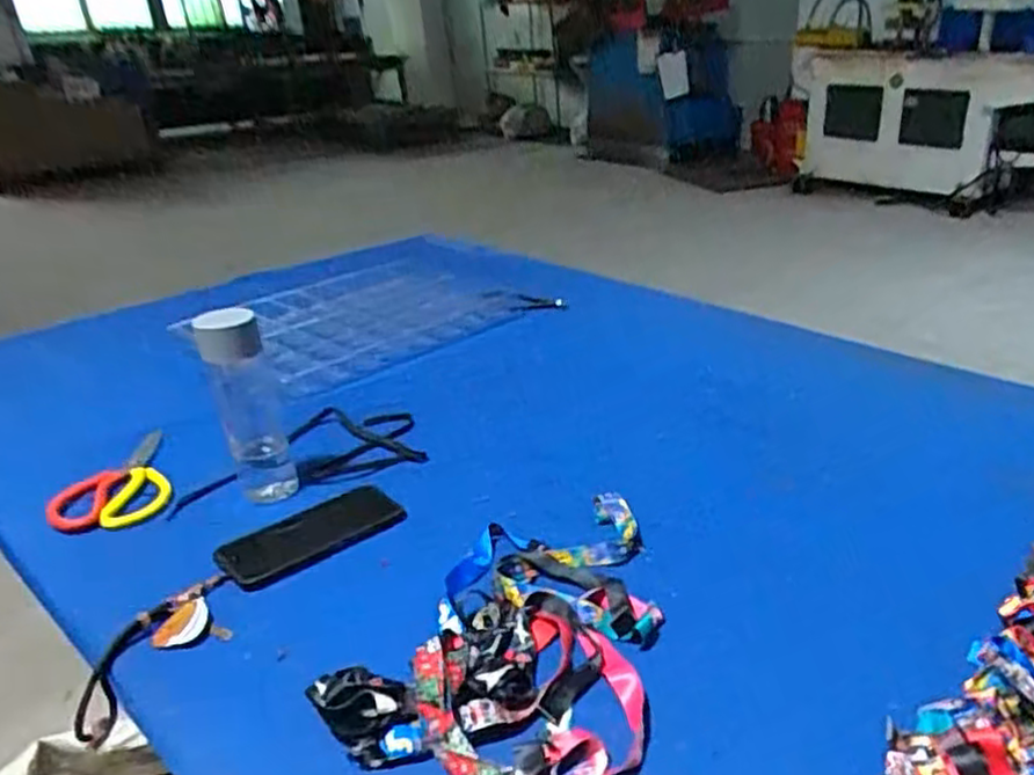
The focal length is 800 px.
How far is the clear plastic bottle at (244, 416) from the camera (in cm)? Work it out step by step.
Edge pixels: (219, 308), (271, 503)
Physical size: about 20.6 cm
Size in the image = sqrt((271 - 219)^2 + (503 - 308)^2) = 202 px
Distance = focal length * physical size / size in the image = 800 * 20.6 / 202 = 81.6 cm
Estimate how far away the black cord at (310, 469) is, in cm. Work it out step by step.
Edge pixels: (167, 514), (428, 456)
Physical size: about 31.3 cm
Size in the image = sqrt((428 - 167)^2 + (514 - 456)^2) = 267 px
Distance = focal length * physical size / size in the image = 800 * 31.3 / 267 = 93.8 cm
